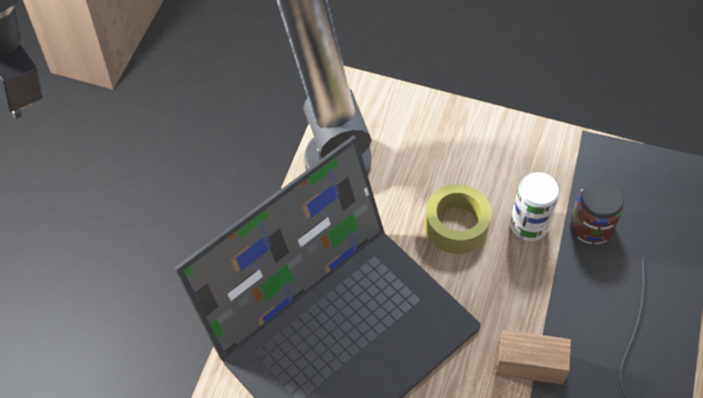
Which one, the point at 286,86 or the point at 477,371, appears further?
the point at 286,86

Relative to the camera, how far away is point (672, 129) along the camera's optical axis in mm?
2683

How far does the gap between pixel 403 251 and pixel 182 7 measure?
1.39 metres

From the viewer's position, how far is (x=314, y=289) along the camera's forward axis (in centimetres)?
174.3

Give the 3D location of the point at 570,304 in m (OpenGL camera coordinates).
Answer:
(0.362, -0.174, -1.742)

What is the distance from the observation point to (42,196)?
257.3cm

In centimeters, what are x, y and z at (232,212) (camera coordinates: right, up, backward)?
(-28.7, -3.3, -255.0)

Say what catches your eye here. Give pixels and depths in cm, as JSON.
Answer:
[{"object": "laptop", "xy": [322, 293], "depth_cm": 173.9}, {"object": "can", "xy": [534, 206], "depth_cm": 170.9}]

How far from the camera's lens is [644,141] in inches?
104.87

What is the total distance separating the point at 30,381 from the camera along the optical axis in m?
2.32

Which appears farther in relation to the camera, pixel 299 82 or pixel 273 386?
pixel 299 82

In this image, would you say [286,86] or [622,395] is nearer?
[622,395]

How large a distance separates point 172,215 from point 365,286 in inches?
36.51

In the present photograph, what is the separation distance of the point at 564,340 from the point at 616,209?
24.1cm

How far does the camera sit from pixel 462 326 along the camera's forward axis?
1708 millimetres

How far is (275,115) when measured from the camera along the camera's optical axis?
2703mm

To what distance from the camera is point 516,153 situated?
1.90 meters

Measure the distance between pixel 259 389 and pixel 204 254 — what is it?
0.25 m
